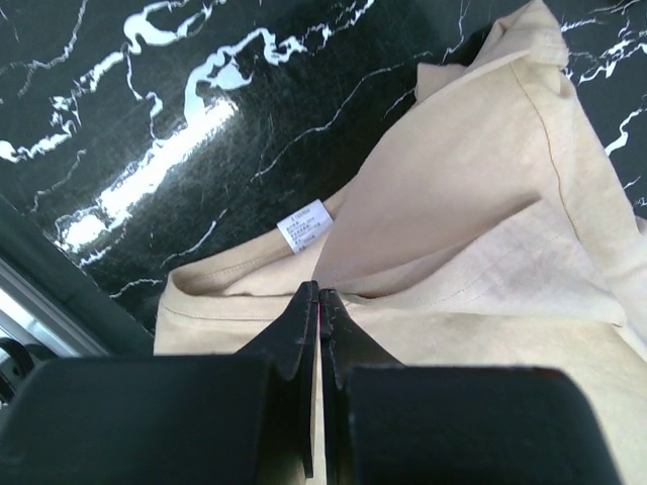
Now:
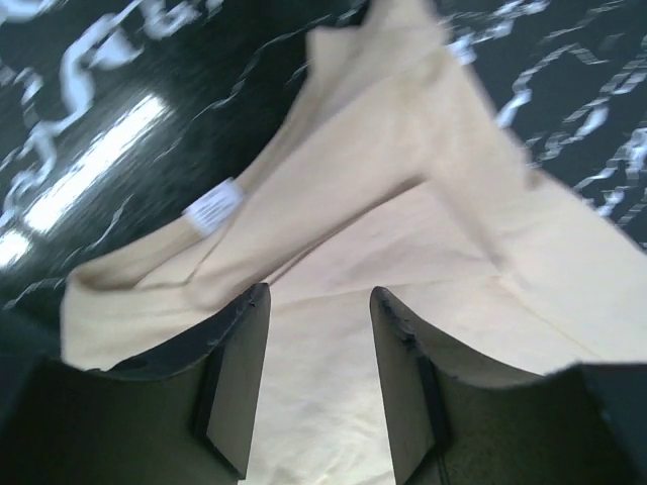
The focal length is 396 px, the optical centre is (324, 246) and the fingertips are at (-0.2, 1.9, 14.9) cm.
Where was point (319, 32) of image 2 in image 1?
[422, 66]
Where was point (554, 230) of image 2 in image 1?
out of view
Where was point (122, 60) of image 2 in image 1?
[236, 85]
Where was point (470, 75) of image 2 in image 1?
[581, 109]
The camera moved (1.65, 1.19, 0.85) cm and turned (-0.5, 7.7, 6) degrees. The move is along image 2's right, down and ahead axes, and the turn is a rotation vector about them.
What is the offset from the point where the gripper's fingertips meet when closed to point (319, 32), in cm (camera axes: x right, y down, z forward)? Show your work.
In image 1: (422, 66)
Lens distortion: small
Corrected for the turn = (422, 66) rotated by (0.5, -7.7, -6) degrees = (348, 59)
Disparity in x = 348 - 319 = 29 px
Pixels from centre = 348 - 324 = 24 px
Depth = (focal length · move right - pixels from centre · move ahead) / disparity = (396 · 1.65 - 24 · 0.85) / 29 = (653.4 - 20.4) / 29 = 633 / 29 = 21.8 cm
Right of the camera = (x - centre x) · depth / focal length = (319 - 324) · 21.8 / 396 = -0.3 cm
Down from the camera = (y - centre y) · depth / focal length = (32 - 246) · 21.8 / 396 = -11.8 cm
Offset = (right, down, depth) - fingertips = (-0.3, -11.8, 21.8) - (-0.2, 1.9, 14.9) = (-0.1, -13.7, 6.9) cm
Would closing now pinch that exact spot? no
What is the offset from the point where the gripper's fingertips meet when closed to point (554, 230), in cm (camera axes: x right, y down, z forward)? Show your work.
In image 1: out of view, so can't triangulate
Depth by eye ≈ 30.2 cm
Right of the camera ≈ 17.7 cm
Down from the camera ≈ -1.2 cm
Offset = (right, down, depth) - fingertips = (17.7, -1.2, 30.2) - (-0.2, 1.9, 14.9) = (17.9, -3.1, 15.3) cm
Would closing now pinch that exact spot? no
